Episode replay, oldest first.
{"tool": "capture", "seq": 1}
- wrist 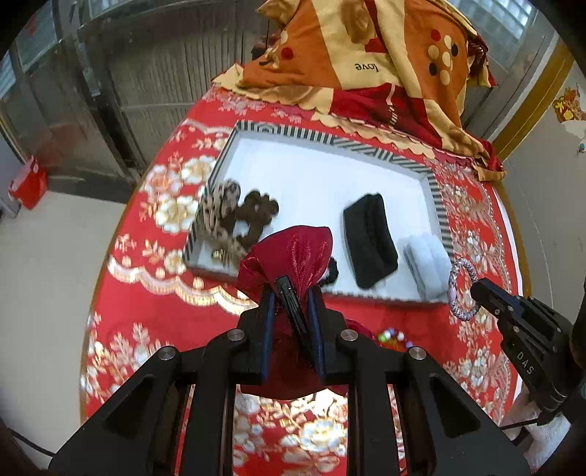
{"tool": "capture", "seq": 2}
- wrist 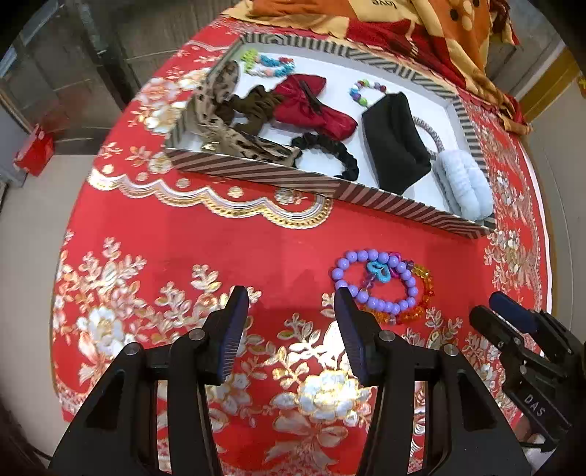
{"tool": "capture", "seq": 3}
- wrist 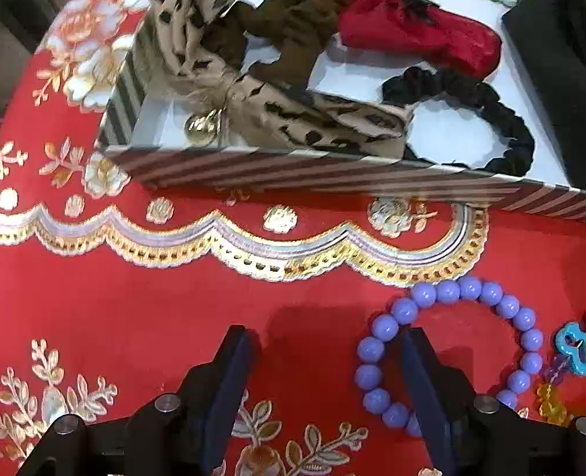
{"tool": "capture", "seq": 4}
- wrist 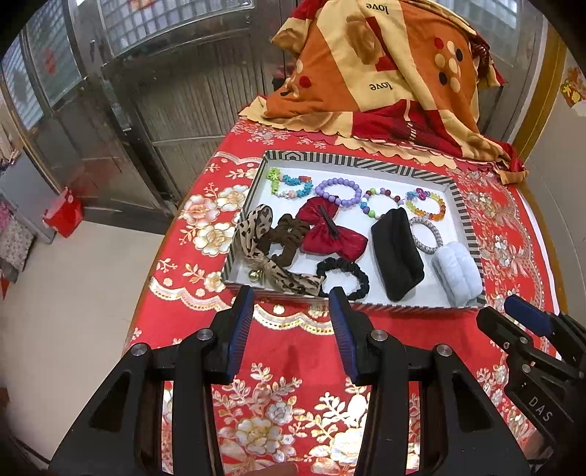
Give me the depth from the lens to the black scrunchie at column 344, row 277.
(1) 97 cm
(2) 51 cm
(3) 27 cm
3
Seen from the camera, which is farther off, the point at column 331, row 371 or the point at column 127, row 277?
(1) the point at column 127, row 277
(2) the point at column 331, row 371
1
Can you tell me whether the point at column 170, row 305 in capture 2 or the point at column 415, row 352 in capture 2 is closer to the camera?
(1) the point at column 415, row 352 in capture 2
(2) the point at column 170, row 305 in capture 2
1
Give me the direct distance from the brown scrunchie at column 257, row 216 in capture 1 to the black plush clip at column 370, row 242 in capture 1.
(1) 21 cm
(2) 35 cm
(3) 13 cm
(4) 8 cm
3
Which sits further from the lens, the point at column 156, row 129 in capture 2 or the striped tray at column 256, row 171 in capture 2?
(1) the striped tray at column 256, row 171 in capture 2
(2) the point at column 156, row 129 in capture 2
2
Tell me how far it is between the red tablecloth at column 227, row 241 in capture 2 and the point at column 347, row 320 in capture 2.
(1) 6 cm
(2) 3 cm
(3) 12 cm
3
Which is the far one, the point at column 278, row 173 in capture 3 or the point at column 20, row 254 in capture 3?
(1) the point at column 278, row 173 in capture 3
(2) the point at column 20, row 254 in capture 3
2
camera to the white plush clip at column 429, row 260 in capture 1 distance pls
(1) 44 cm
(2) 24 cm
2
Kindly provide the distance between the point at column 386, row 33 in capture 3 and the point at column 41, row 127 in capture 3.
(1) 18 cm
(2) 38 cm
1
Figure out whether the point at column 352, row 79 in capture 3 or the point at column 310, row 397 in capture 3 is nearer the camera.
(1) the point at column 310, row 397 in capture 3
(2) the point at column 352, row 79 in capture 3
1
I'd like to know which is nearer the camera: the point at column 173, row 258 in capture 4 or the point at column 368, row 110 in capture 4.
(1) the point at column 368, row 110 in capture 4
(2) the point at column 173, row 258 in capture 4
2
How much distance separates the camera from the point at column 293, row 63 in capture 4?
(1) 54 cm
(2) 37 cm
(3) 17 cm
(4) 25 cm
1
